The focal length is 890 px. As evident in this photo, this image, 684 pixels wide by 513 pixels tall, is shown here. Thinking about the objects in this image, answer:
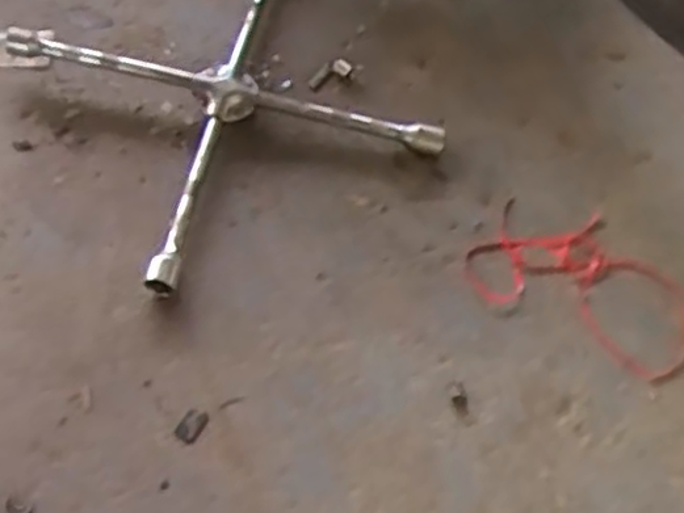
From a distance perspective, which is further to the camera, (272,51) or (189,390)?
(272,51)

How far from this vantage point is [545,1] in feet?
3.350

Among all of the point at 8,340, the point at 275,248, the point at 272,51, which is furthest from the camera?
the point at 272,51

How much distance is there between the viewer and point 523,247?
2.832 ft

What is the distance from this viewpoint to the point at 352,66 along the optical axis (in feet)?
3.032

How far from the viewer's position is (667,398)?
810mm

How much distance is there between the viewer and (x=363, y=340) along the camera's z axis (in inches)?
31.43

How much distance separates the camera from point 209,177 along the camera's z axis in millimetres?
839

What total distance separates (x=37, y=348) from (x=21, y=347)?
0.013 meters

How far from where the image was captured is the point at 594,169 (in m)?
0.922

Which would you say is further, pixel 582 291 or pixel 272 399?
pixel 582 291

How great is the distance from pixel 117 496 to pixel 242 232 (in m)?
0.258

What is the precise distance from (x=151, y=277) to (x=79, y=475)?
0.176m

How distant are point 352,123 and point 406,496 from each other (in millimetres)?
359

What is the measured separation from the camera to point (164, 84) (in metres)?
0.874

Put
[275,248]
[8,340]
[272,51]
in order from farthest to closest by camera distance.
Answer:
[272,51] → [275,248] → [8,340]

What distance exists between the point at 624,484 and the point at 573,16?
52.0 cm

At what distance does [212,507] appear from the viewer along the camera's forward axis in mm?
709

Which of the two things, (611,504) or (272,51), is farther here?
(272,51)

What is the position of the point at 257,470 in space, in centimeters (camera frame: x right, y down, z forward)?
(-6.9, 17.4, 73.4)

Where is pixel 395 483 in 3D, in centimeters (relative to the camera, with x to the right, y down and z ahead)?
(4.3, 18.4, 74.1)

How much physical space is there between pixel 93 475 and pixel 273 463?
14.4cm

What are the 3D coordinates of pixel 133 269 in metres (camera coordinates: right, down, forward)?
(-0.186, 0.012, 0.785)
